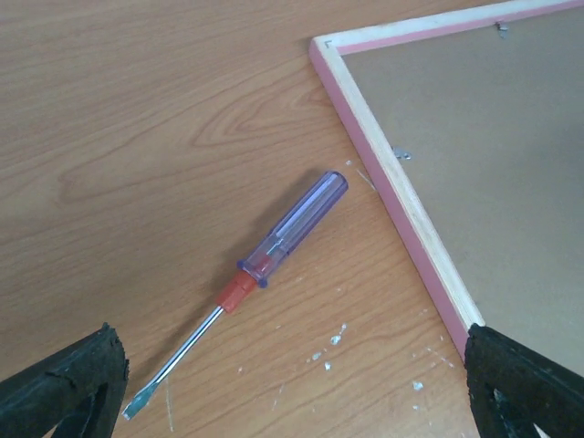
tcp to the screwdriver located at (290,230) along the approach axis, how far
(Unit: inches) 5.2 inches
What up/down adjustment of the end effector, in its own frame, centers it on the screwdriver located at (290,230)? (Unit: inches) down by 1.2 inches
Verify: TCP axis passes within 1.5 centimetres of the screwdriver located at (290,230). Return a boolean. false
